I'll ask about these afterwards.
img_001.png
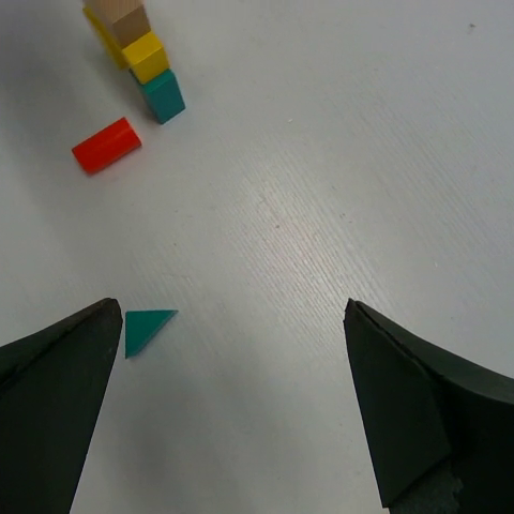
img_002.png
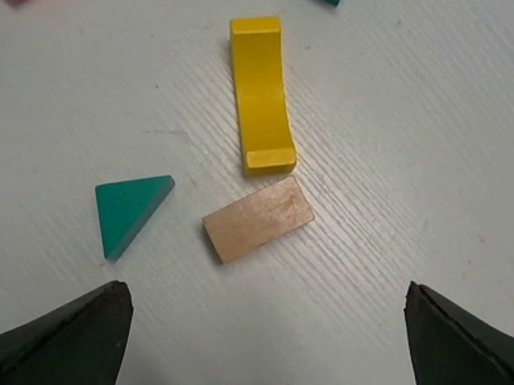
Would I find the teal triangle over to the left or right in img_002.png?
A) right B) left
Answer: B
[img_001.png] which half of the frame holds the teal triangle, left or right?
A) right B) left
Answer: B
